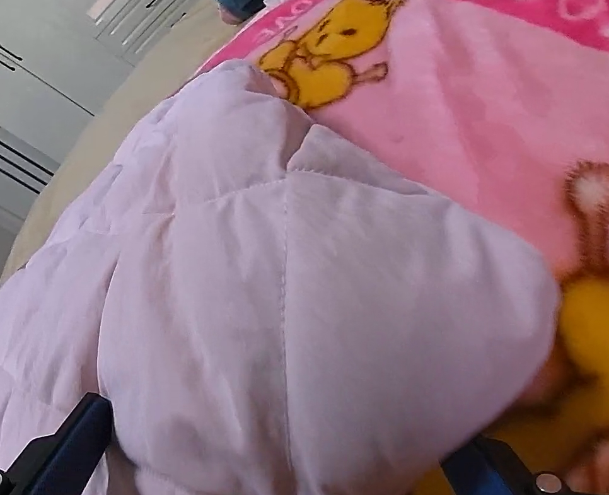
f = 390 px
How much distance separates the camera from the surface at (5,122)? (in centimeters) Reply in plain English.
The z-distance from the camera to the surface at (5,122) is 183.1 centimeters.
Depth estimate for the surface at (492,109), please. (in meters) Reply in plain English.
The z-distance from the camera to the surface at (492,109) is 0.165 meters.
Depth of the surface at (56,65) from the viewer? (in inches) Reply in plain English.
In this image, the depth of the surface at (56,65) is roughly 71.7 inches.
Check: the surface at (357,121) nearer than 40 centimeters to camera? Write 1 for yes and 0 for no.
1
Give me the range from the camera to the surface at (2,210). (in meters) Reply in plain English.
The surface at (2,210) sits 2.603 meters from the camera.
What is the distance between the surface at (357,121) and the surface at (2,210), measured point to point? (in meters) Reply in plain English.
distance from the surface at (357,121) to the surface at (2,210) is roughly 3.550 meters
